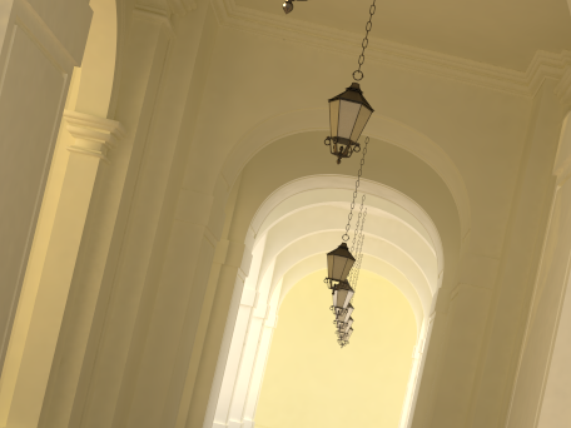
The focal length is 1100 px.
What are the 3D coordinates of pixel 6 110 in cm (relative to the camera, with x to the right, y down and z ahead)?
(-171, -62, 721)

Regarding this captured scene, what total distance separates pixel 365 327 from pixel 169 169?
91.2 ft

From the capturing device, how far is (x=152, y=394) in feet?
49.2

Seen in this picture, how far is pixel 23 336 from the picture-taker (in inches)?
530

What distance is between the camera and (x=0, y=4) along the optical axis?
22.9ft

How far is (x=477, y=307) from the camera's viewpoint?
14949 mm

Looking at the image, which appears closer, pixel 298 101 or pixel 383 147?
pixel 298 101

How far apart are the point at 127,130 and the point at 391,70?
12.9 feet

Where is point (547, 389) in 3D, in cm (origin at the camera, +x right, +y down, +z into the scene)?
(157, 105, 640)

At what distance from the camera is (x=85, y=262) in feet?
44.5

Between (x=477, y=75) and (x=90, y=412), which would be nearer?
(x=90, y=412)

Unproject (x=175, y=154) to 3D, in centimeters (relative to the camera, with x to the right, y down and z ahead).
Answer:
(-139, -74, 1467)

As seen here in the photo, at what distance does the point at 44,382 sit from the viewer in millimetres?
12991

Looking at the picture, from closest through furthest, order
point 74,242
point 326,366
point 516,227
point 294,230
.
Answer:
point 74,242 < point 516,227 < point 294,230 < point 326,366

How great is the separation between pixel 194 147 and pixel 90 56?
101 inches

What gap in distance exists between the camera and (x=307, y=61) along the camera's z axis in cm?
1567

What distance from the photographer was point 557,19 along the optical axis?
13.2 m

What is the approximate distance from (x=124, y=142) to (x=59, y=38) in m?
5.98

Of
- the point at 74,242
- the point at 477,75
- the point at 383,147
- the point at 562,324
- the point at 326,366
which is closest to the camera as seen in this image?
the point at 562,324

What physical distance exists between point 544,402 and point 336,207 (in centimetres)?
2271

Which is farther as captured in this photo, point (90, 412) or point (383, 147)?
point (383, 147)

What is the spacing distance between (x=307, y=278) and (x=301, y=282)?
28 centimetres

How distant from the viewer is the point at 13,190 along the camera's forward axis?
7578 millimetres
